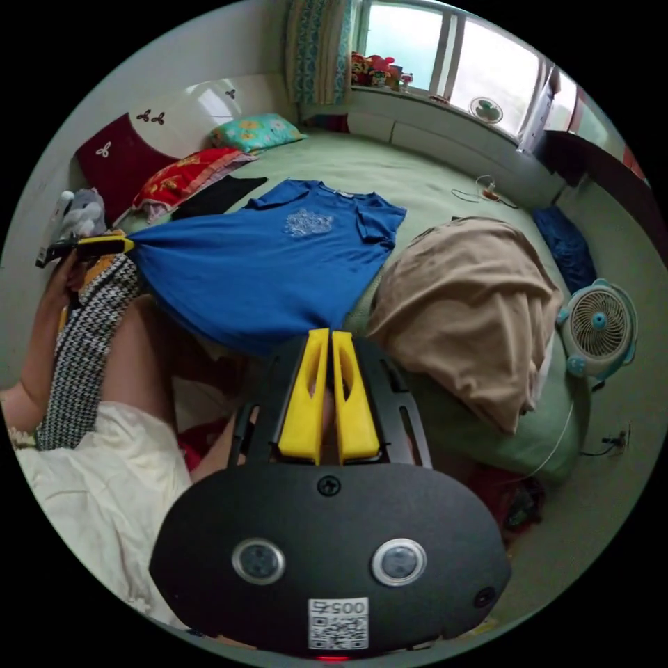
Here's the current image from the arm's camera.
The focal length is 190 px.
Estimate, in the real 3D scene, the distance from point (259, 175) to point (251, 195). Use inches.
Roughly 10.4 inches.
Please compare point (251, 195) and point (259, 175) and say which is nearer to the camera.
Point (251, 195).
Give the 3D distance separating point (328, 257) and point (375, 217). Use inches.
I'd say 9.1 inches.
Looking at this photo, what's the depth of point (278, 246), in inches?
Around 20.7 inches.
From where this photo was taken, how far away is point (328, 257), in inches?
That's 20.0 inches.
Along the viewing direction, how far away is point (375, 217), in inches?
Around 22.0 inches.
